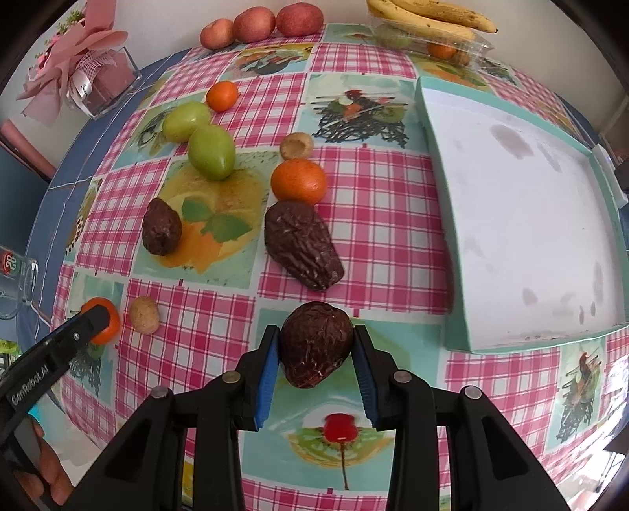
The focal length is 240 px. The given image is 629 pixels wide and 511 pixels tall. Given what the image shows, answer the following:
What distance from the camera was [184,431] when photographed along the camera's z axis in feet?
0.20

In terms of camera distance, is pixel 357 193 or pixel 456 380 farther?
pixel 357 193

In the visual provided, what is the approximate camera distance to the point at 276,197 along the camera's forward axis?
0.14m

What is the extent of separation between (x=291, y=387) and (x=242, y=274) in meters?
0.08

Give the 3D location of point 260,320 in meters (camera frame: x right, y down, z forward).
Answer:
(-0.032, 0.030, 0.141)

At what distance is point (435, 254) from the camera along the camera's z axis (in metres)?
0.14

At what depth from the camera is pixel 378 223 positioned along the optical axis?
151 mm

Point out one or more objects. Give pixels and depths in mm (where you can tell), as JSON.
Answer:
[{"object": "pink gift box", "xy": [98, 79]}, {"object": "clear plastic box", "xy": [451, 49]}, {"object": "dark wrinkled avocado", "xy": [315, 347], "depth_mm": 103}, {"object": "smaller dark avocado", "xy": [162, 232], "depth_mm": 138}, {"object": "brown kiwi", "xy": [297, 146], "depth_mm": 154}, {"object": "teal tray", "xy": [456, 275], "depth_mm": 112}]

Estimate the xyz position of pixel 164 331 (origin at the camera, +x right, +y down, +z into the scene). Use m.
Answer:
(-0.106, 0.044, 0.145)

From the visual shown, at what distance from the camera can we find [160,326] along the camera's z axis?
14.6 centimetres

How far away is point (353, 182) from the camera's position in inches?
6.35

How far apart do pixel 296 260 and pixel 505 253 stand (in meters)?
0.15

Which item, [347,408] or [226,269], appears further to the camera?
[226,269]

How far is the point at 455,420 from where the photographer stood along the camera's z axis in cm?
6.0

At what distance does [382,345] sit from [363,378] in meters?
0.04

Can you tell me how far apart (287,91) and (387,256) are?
7.84 inches

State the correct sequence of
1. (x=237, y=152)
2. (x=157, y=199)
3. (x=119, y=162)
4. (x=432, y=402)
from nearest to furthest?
(x=432, y=402) → (x=157, y=199) → (x=237, y=152) → (x=119, y=162)

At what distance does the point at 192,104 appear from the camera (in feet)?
0.55
